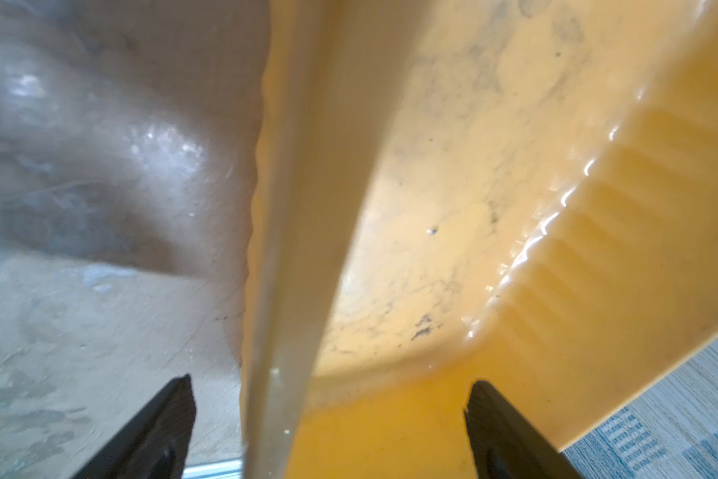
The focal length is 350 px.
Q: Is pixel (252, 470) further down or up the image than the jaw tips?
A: Pixel (252, 470) is further down in the image.
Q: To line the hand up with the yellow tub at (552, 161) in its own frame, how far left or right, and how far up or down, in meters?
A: Move 0.082 m right and 0.041 m up.
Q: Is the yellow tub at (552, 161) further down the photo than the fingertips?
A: No.
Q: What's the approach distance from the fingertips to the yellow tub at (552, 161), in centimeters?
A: Something like 6.4 cm.
